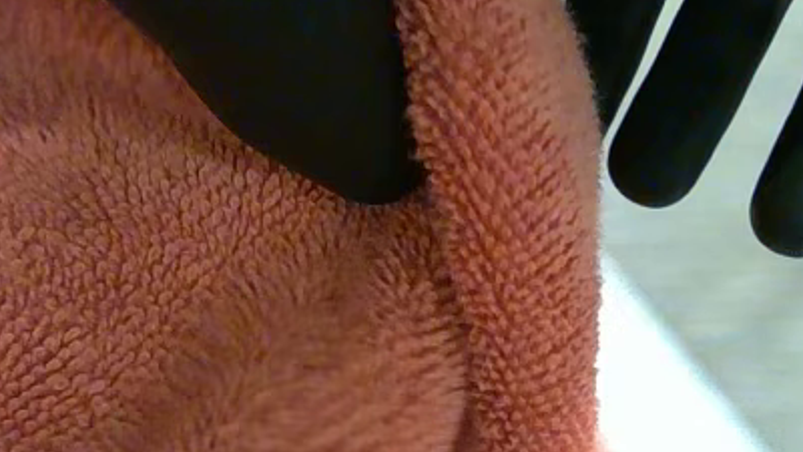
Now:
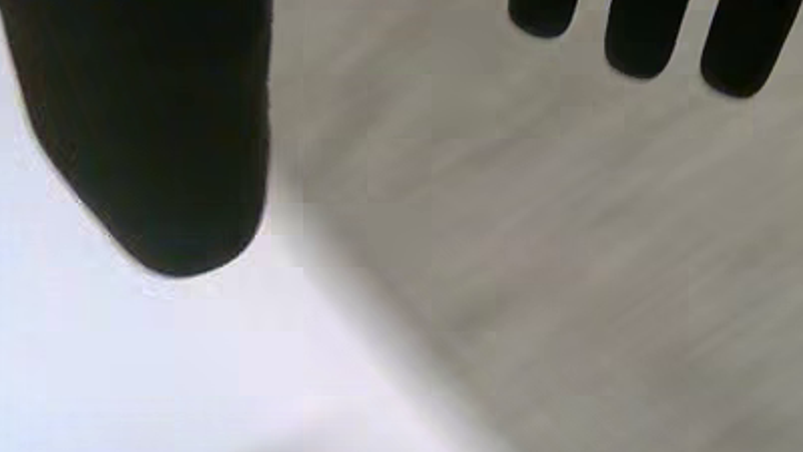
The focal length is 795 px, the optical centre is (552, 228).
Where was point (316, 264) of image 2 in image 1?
[785, 448]
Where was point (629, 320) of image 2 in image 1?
out of view
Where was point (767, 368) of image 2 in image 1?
out of view
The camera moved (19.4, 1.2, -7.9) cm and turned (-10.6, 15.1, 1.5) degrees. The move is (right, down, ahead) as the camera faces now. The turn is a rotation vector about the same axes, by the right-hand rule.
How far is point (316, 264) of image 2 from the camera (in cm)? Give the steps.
Same point in image 1: (785, 448)
Lens distortion: small
Corrected for the turn = (785, 448) rotated by (10.6, -15.1, -1.5) degrees = (568, 286)
Disparity in x = 568 - 316 = 252 px
Pixels from centre = 568 - 552 = 16 px
Depth = (focal length * move right - pixels from centre * move ahead) / disparity = (795 * 19.4 - 16 * (-7.9)) / 252 = (15423 - (-126.4)) / 252 = 15549.4 / 252 = 61.7 cm
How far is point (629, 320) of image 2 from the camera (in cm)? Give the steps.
Same point in image 1: out of view, so can't triangulate
Estimated depth ≈ 55.2 cm
